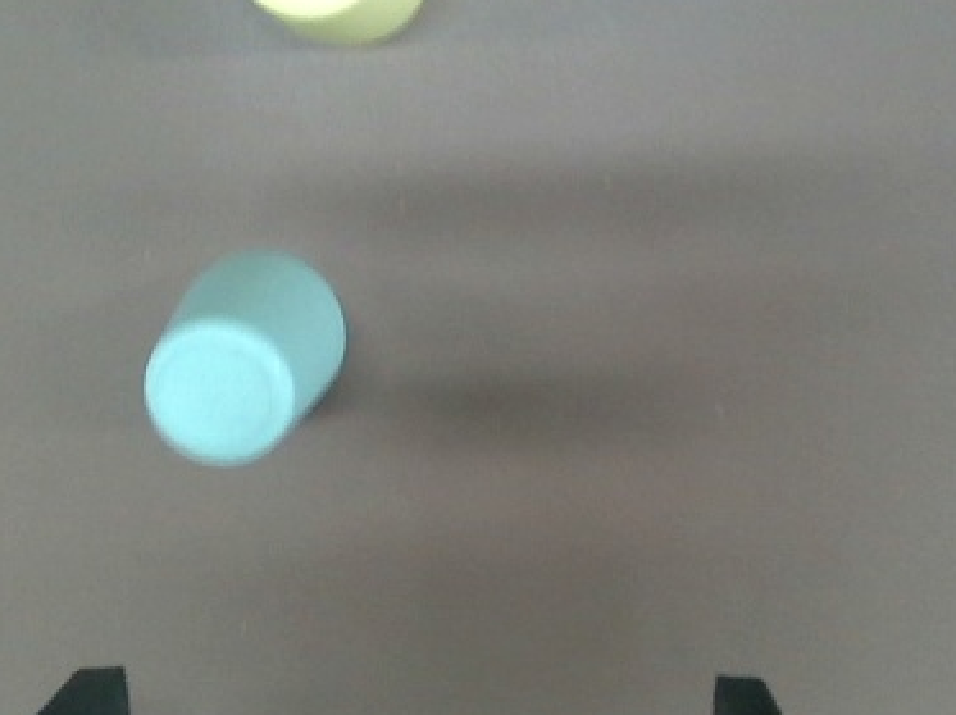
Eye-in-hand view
Measured across, the light blue cup located at column 247, row 357 comes to 62 mm.
The camera is separated from the light blue cup located at column 247, row 357 by 360 mm.
